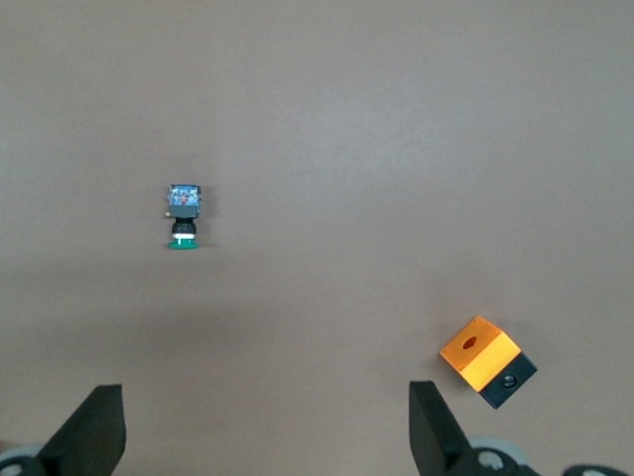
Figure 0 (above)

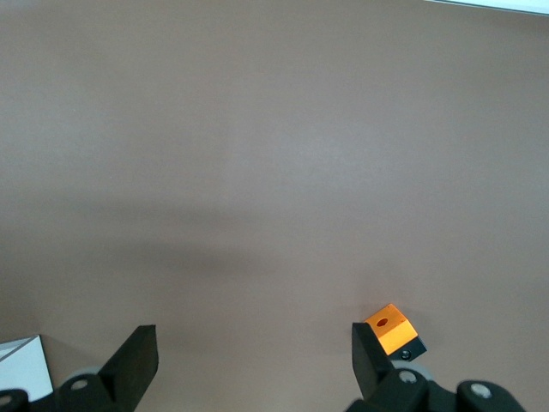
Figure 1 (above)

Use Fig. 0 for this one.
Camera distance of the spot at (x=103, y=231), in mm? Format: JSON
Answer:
{"result_mm": 601}
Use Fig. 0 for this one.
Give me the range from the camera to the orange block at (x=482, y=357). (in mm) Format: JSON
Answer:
{"result_mm": 581}
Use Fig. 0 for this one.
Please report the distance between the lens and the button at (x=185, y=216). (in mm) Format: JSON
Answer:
{"result_mm": 581}
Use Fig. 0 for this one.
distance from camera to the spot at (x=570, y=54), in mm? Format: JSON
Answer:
{"result_mm": 620}
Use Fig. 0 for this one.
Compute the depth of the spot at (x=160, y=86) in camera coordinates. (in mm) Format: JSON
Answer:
{"result_mm": 585}
